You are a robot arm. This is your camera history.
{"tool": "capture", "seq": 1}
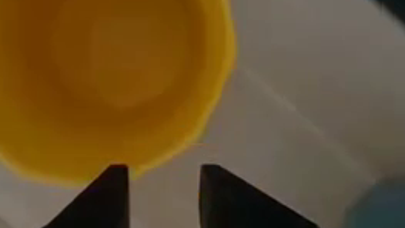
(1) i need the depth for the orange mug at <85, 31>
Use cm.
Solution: 22.8cm
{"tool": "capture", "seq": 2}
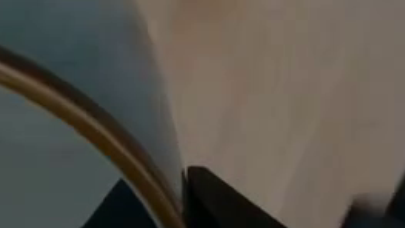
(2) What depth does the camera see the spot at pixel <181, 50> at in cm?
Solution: 26.1cm
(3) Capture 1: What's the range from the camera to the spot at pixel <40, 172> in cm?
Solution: 14.7cm
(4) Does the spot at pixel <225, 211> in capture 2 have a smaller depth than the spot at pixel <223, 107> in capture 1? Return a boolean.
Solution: true
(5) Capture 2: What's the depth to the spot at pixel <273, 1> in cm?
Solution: 25.8cm
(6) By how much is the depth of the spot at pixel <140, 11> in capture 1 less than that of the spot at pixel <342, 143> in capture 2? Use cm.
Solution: 6.5cm
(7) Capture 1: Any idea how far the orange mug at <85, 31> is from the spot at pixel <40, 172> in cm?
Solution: 9.9cm
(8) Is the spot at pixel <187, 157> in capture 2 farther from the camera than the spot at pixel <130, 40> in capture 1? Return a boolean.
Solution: true
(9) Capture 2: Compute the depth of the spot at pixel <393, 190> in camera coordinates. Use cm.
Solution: 30.6cm
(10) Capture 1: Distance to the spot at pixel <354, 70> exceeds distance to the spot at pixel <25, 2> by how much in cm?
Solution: 5.9cm
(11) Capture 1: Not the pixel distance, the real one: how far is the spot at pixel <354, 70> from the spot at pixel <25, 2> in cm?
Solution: 15.1cm
